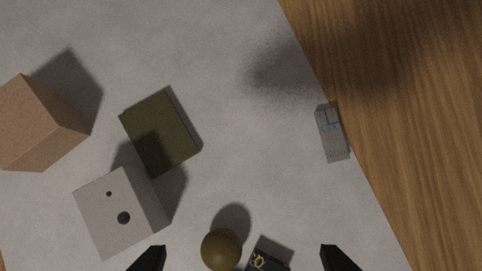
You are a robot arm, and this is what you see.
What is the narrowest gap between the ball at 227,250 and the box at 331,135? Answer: 11.9 centimetres
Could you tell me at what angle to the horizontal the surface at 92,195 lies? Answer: 0 degrees
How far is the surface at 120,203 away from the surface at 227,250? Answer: 10.1 centimetres
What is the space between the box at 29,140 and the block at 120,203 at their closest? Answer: 5.6 centimetres
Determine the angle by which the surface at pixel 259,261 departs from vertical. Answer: 90 degrees
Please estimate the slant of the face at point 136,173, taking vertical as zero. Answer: 0 degrees
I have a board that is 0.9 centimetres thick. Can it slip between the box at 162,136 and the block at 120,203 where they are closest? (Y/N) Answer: N
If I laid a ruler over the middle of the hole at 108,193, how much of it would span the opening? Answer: 0.5 centimetres
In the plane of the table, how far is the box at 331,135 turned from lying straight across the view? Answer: 77 degrees
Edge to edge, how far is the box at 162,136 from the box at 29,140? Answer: 3.7 centimetres
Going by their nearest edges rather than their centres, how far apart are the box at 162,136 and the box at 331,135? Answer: 12.9 centimetres
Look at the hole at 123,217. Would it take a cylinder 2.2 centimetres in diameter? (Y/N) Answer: N
